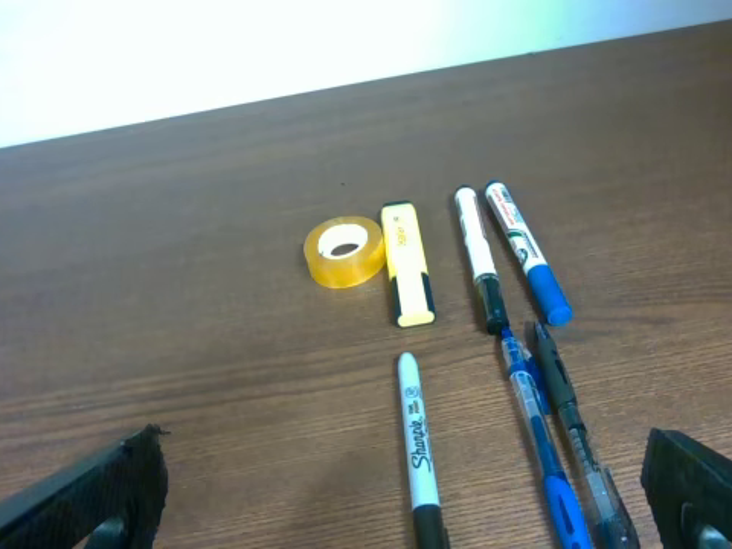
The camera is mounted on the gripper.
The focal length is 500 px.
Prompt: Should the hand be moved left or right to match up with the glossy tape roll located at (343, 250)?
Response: left

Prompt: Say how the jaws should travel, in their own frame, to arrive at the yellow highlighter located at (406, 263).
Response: 3mm to the left, 57mm down, 224mm forward

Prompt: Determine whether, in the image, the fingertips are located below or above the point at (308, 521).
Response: above

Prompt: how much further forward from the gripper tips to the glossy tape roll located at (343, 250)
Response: approximately 249mm

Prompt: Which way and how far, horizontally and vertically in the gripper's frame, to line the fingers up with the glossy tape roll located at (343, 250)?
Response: 47mm to the left, 58mm down

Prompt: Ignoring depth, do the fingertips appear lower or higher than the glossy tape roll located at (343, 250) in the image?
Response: lower

